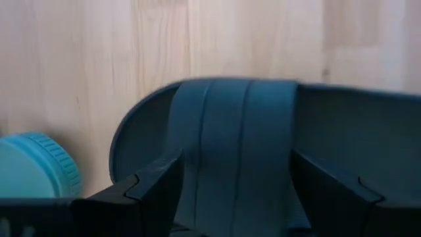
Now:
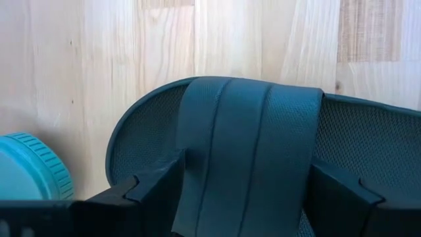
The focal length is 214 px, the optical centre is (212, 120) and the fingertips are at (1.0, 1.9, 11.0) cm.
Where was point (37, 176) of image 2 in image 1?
[48, 170]
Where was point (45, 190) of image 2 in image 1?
[56, 183]
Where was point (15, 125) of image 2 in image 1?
[26, 125]
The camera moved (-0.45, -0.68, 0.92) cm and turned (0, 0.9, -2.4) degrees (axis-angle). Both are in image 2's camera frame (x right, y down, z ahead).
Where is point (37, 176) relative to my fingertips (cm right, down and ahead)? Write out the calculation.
Match in image 1: (48, 170)
Lens distortion: small, but the parallax is too slight for a reliable depth
Estimated depth ~ 14.3 cm
Right of the camera ~ -11.9 cm
Down from the camera ~ 3.8 cm
Offset = (right, down, depth) - fingertips = (-11.9, 3.8, 14.3) - (1.0, 1.9, 11.0) = (-12.9, 1.9, 3.3) cm
Between the fingers? no
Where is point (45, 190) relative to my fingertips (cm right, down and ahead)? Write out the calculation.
Match in image 1: (56, 183)
Lens distortion: small
Without the rotation = (56, 183) rotated by (0, -0.9, 2.4) degrees = (48, 177)
Shift in y = 177 - 190 = -13 px
Pixels from centre = 177 - 120 = 57 px
Depth = (focal length * move down - pixels from centre * move ahead) / shift = (214 * (-0.68) - 57 * 0.92) / (-13) = (-145.52 - 52.44) / (-13) = -197.96 / (-13) = 15.2 cm
Right of the camera ~ -12.0 cm
Down from the camera ~ 5.1 cm
Offset = (right, down, depth) - fingertips = (-12.0, 5.1, 15.2) - (1.0, 1.9, 11.0) = (-13.0, 3.2, 4.2) cm
Between the fingers? no
